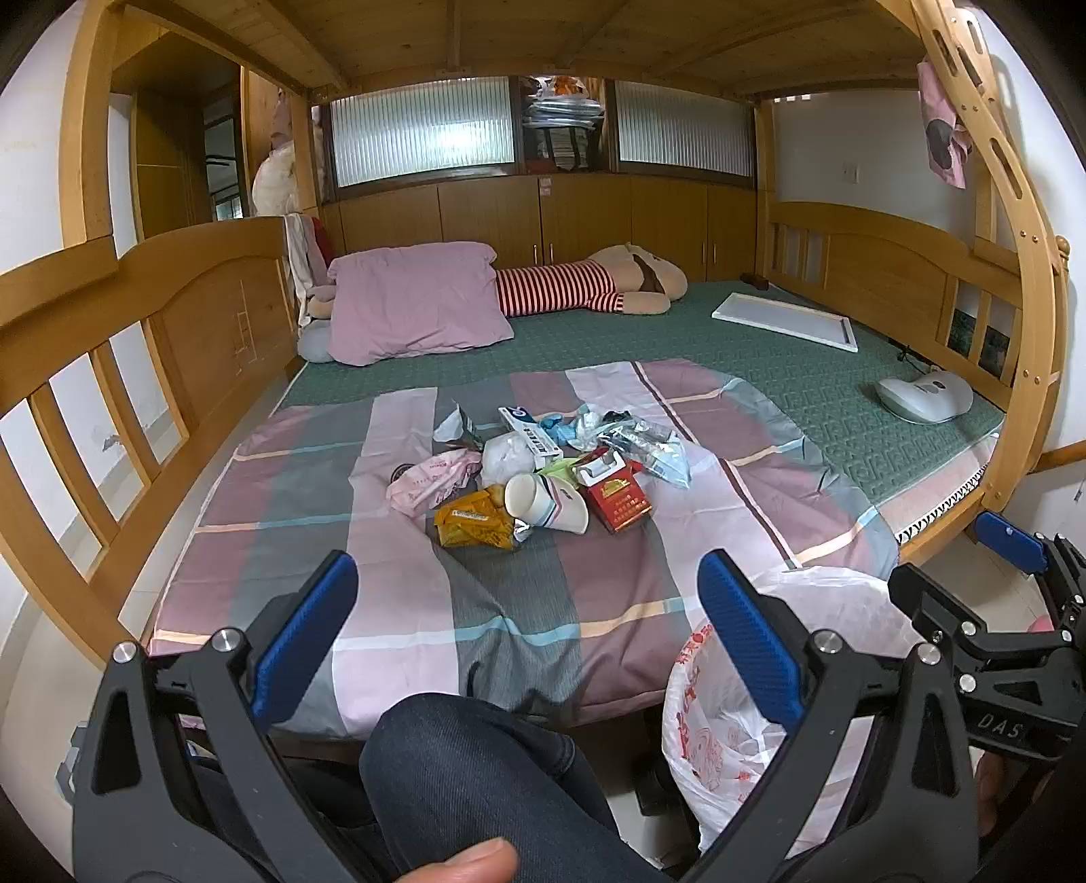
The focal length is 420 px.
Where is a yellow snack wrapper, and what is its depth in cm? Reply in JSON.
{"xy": [476, 524], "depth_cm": 42.3}
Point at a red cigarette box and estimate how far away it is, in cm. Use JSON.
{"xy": [615, 500], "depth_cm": 47.9}
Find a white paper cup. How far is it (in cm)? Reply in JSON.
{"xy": [547, 503], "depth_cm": 44.3}
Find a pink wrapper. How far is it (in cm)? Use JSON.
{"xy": [435, 476], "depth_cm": 52.9}
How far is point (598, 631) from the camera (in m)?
0.369
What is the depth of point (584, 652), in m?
0.352
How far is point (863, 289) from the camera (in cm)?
107.9
